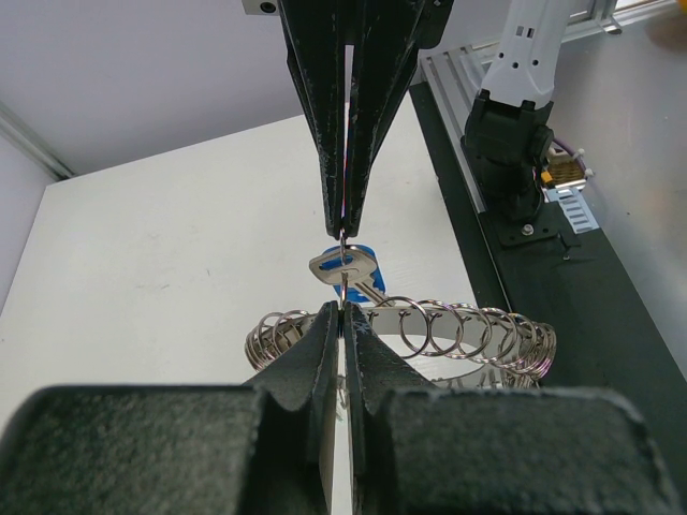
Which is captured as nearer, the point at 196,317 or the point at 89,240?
the point at 196,317

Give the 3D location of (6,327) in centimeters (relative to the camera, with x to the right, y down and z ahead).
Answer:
(-51.3, 9.6, 62.9)

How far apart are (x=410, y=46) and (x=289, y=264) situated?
46.1 centimetres

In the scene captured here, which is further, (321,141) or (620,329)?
(620,329)

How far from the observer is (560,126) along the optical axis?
0.588 m

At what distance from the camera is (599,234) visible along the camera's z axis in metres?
0.494

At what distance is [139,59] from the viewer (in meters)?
0.676

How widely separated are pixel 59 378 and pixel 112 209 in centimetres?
29.1

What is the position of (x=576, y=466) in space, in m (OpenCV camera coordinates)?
(0.017, 0.015, 0.030)

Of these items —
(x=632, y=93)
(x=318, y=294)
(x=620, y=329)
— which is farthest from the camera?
(x=632, y=93)

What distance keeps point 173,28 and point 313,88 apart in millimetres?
652

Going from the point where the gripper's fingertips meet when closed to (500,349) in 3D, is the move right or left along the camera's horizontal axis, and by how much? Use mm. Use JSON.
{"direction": "right", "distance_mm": 64}

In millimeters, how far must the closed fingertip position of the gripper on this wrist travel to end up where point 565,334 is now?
382

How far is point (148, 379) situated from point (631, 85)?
30.58 inches

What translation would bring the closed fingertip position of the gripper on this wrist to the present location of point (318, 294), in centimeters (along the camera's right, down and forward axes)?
(-3.4, 2.2, 39.2)

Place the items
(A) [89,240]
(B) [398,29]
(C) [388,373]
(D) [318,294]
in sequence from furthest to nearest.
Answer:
1. (A) [89,240]
2. (D) [318,294]
3. (B) [398,29]
4. (C) [388,373]

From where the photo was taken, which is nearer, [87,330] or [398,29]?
[398,29]

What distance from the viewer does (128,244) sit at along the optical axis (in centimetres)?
66.4

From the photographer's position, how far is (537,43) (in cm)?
39.3

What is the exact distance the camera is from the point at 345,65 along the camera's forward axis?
133 millimetres

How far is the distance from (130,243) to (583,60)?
2.500ft

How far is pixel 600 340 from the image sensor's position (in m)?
0.434

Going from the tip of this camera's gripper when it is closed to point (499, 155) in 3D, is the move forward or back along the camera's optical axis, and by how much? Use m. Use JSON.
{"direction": "forward", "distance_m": 0.315}

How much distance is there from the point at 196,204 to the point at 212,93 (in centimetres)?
21.5

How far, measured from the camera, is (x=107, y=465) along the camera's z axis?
0.100 feet

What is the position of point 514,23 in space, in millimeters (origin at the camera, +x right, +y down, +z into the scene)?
(160, -229, 396)

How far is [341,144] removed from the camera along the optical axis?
139 mm
